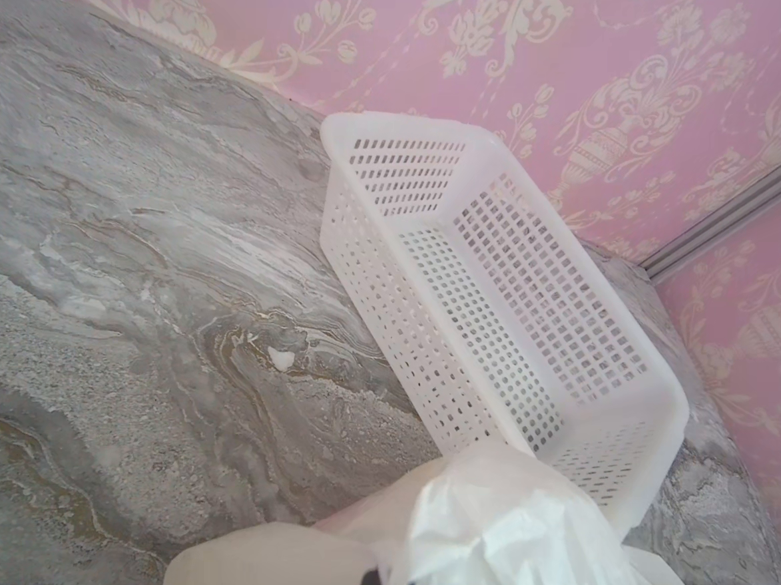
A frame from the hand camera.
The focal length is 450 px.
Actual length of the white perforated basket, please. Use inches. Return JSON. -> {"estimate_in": 13.8}
